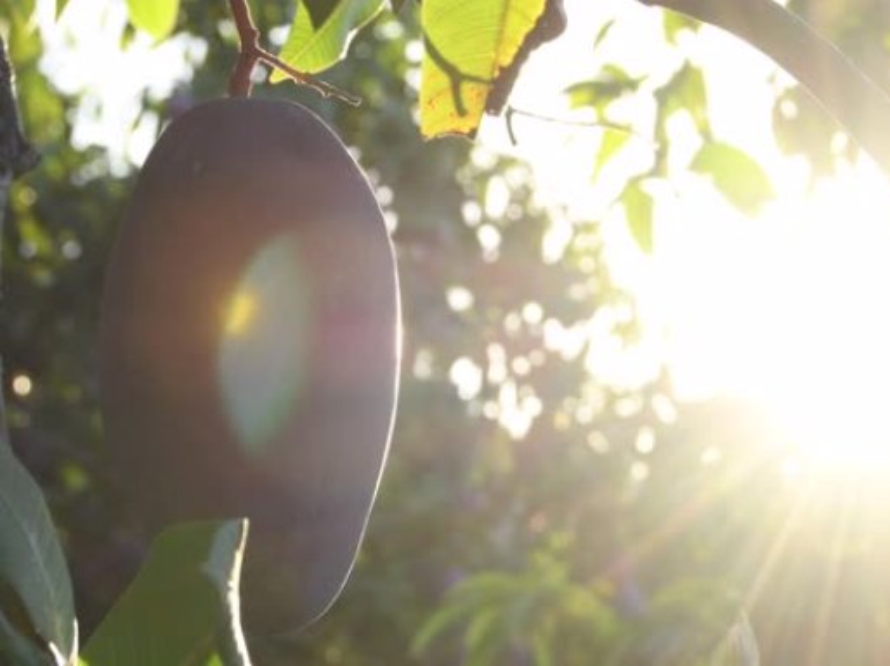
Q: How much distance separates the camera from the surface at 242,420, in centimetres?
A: 67.7 centimeters
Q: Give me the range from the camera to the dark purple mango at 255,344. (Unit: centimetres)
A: 68.3 centimeters
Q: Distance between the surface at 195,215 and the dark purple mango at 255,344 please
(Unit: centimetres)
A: 3.7 centimeters
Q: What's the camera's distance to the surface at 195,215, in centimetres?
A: 69.4 centimeters
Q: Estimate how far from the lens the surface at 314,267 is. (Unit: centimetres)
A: 69.3 centimeters
